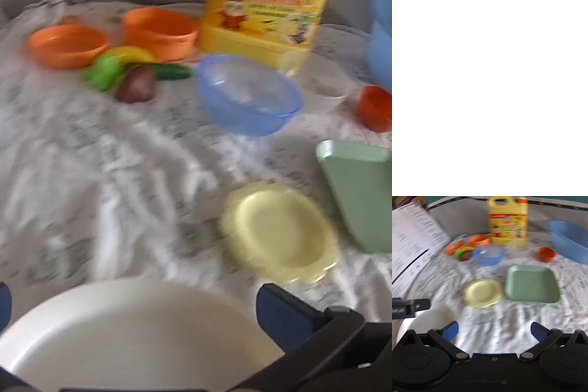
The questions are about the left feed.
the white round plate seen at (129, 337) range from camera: 212 mm.
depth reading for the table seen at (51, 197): 278 mm.
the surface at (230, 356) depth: 215 mm.
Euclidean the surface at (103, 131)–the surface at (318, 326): 280 mm.
